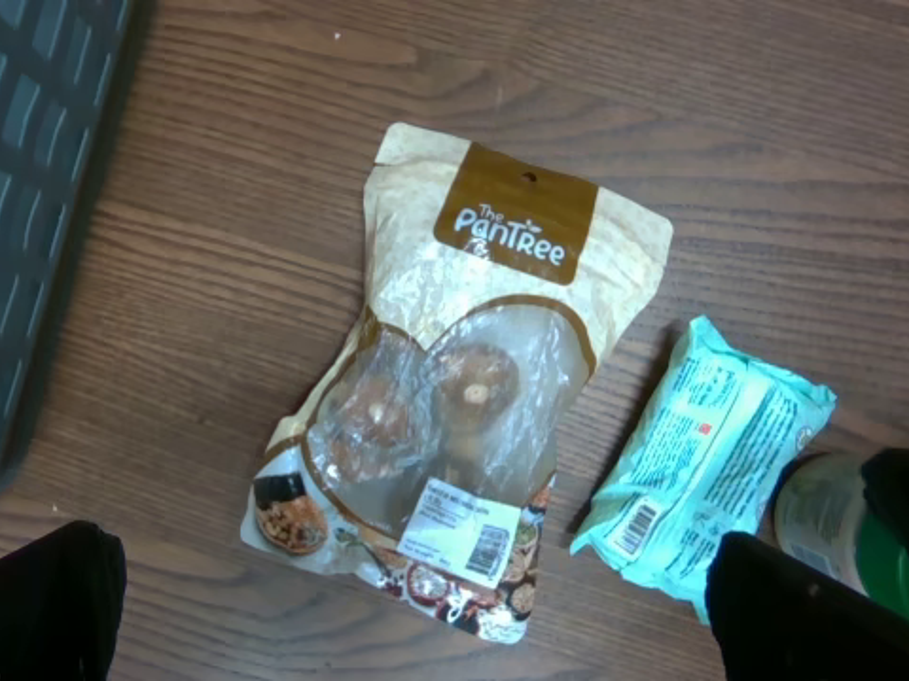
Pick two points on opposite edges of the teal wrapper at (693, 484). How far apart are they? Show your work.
Physical size ≈ 12.1 cm
Edge pixels: (636, 583), (764, 362)
Apparent size = sqrt((764 - 636)^2 + (583 - 362)^2) = 255 px
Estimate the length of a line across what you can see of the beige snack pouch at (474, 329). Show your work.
Physical size ≈ 21.7 cm
Edge pixels: (376, 586), (537, 168)
Apparent size = sqrt((537 - 376)^2 + (586 - 168)^2) = 448 px
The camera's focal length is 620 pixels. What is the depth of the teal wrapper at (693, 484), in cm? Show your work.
Distance = focal length * physical size / apparent size = 620 * 12.1 / 255 = 29.4 cm
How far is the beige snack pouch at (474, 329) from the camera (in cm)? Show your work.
Distance = focal length * physical size / apparent size = 620 * 21.7 / 448 = 30.0 cm
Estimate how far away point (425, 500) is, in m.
0.28
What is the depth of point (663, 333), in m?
0.31
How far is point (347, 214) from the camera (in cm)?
32.0
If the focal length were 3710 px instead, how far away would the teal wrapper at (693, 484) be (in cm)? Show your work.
Distance = focal length * physical size / apparent size = 3710 * 12.1 / 255 = 176.0 cm
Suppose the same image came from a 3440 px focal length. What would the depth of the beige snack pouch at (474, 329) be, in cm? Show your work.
Distance = focal length * physical size / apparent size = 3440 * 21.7 / 448 = 166.6 cm
